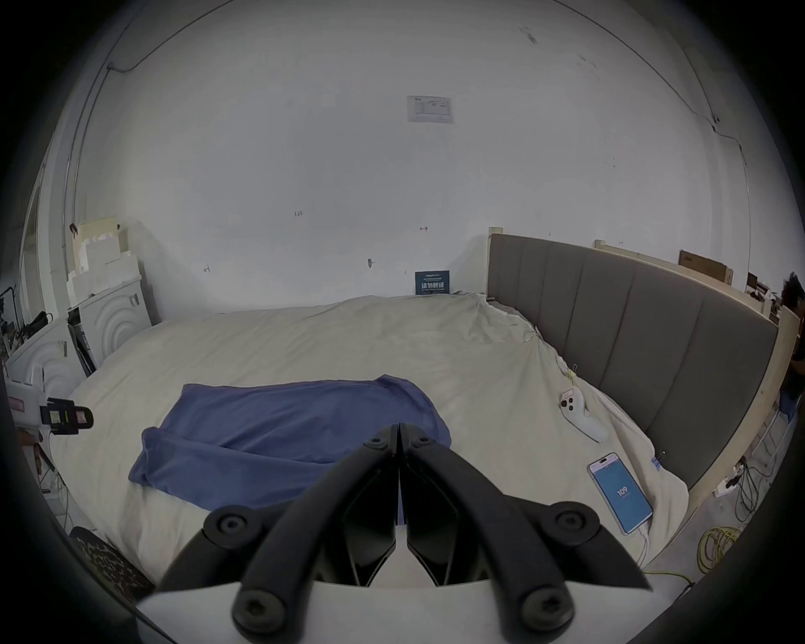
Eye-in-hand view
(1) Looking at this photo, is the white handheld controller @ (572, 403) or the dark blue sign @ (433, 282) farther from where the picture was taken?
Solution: The dark blue sign is the more distant one.
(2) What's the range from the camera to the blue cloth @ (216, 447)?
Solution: 326 mm or so.
